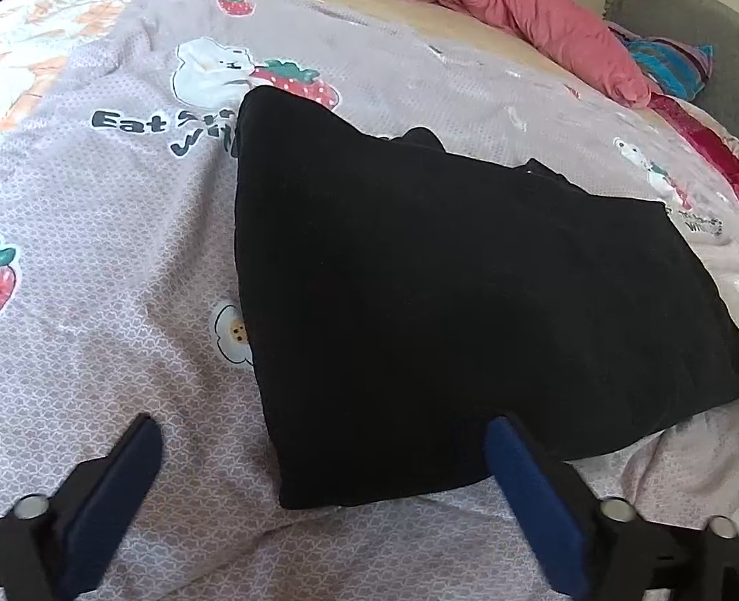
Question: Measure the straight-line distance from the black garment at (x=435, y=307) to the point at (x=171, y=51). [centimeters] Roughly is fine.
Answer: Approximately 33 centimeters

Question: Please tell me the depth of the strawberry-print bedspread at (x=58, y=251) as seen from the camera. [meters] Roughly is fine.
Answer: Approximately 0.17 meters

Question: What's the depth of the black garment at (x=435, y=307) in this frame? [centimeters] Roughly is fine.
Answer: Approximately 20 centimeters

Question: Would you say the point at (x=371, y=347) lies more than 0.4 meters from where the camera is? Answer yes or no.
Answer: No

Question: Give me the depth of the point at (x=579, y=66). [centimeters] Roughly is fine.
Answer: Approximately 89 centimeters

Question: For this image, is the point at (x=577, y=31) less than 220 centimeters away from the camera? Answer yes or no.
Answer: Yes

